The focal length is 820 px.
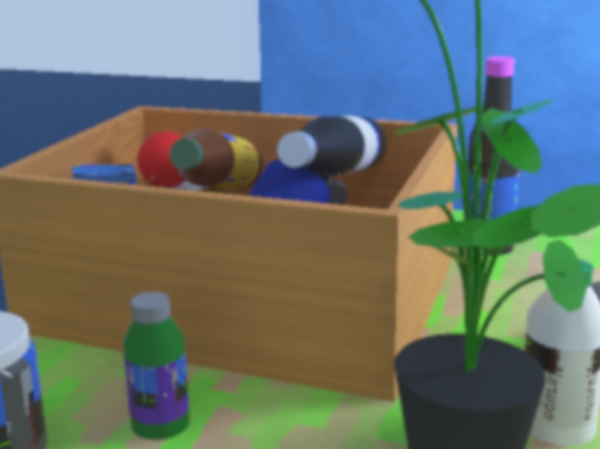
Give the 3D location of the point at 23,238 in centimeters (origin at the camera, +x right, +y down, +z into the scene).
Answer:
(-27.0, 1.4, 78.4)

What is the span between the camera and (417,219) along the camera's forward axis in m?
0.736

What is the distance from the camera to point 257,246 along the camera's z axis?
2.301 feet

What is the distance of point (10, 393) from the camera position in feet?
1.935

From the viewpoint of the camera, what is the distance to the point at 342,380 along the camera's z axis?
28.38 inches

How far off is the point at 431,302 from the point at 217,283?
0.248m

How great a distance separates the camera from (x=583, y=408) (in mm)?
646

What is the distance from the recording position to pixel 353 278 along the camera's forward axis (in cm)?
68.2

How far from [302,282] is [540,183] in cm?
76.2

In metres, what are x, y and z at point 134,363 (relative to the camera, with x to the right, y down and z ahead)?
(-0.130, 0.109, 0.638)

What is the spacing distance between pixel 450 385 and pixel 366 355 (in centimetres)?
14.5

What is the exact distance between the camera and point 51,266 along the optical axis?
78.4 cm

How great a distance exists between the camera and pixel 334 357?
2.347ft

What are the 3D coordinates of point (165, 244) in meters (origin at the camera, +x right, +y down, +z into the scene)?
(-0.122, 0.018, 0.732)

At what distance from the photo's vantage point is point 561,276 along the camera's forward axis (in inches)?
21.75
